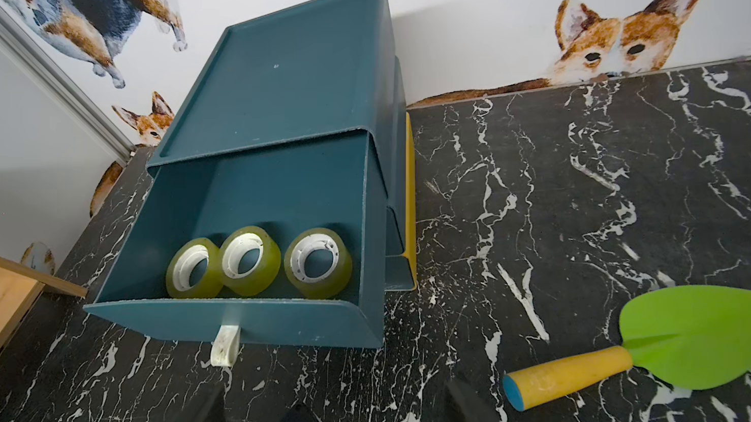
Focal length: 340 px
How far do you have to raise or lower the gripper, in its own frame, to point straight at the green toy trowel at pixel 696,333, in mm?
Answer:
121mm down
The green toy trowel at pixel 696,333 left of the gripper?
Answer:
no
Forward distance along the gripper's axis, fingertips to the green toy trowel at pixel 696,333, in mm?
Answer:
around 143mm
